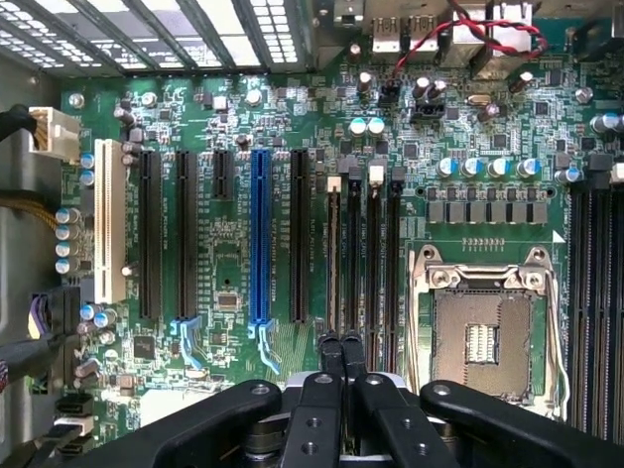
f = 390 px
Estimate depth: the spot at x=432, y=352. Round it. approx. 20 centimetres
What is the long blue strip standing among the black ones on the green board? It is a blue expansion card slot on the motherboard.
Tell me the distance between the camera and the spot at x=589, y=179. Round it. approx. 18 centimetres
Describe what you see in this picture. A black gripper reaches over a green computer motherboard in a metal case, with expansion slots, memory slots, a processor socket and some cables around it.
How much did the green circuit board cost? I can't tell from the photo.
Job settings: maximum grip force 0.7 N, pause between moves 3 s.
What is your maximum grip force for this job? My maximum grip force is 0.7 N.
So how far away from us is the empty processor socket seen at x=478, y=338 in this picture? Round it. approx. 20 centimetres
